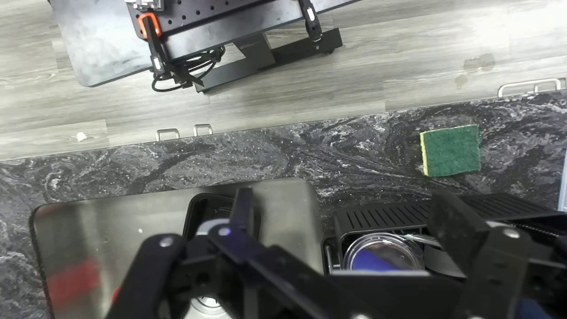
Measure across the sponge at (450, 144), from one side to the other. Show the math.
Actual size ≈ 7.3 cm
Edges: (448, 128), (454, 175)
Size in pixels = √((454 − 448)² + (175 − 128)²) = 47 px
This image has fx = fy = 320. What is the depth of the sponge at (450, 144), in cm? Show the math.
Distance from the camera = focal length × actual size / size in pixels = 320 × 7.3 / 47 = 49.7 cm
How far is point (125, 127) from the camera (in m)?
1.540
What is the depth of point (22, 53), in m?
1.507
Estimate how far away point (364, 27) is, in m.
1.345
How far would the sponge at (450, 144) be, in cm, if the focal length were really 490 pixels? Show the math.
Distance from the camera = focal length × actual size / size in pixels = 490 × 7.3 / 47 = 76.1 cm
